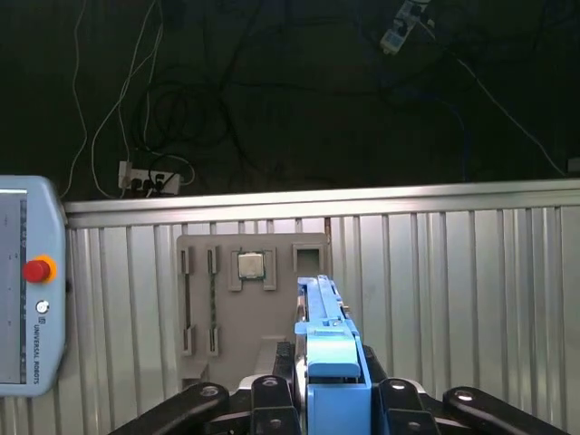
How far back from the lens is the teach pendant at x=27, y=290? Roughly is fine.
47 centimetres
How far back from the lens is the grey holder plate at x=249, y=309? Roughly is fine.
49 centimetres
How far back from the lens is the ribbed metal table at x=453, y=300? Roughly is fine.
49 centimetres
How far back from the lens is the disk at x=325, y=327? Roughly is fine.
14 centimetres
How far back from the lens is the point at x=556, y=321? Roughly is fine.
49 centimetres
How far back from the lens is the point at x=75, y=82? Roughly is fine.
132 centimetres
